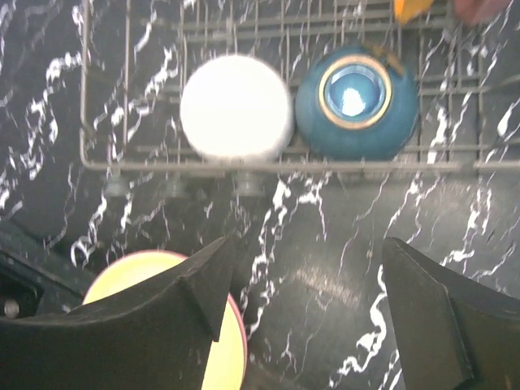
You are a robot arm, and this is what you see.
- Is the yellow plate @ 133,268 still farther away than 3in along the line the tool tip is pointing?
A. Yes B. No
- A
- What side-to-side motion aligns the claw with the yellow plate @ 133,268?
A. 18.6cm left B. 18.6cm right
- A
